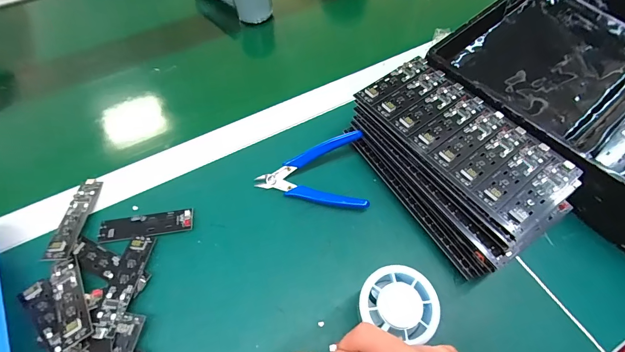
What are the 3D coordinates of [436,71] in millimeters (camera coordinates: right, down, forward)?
(137, -115, 366)

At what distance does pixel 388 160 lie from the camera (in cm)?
34.3

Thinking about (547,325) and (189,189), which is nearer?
(547,325)

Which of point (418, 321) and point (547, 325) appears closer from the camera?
point (418, 321)

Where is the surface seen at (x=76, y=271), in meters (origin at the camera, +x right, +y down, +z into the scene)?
(-0.215, 0.087, 0.302)

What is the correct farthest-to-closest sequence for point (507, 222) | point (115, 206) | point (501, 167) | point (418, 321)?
point (115, 206) > point (501, 167) > point (507, 222) > point (418, 321)

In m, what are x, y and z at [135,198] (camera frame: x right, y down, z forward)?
(-0.191, 0.024, 0.359)

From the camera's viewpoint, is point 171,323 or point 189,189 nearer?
point 171,323

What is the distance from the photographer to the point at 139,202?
1.165 feet

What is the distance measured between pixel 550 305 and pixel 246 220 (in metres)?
0.30

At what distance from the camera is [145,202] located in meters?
0.35

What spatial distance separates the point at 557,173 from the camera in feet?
0.97

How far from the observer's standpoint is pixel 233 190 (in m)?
0.36

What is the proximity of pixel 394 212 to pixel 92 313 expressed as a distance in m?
0.29

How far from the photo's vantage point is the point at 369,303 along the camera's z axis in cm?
24.7

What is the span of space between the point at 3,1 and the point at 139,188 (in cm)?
46.1

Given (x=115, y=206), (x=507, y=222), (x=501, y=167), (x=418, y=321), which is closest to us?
(x=418, y=321)

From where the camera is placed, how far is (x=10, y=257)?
31.8cm

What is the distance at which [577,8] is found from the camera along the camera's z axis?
46.0cm

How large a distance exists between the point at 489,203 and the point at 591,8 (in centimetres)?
38.1

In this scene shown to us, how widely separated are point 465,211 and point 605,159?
0.17m

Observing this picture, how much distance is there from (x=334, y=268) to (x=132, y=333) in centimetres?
18.0

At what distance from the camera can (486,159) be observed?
1.001ft
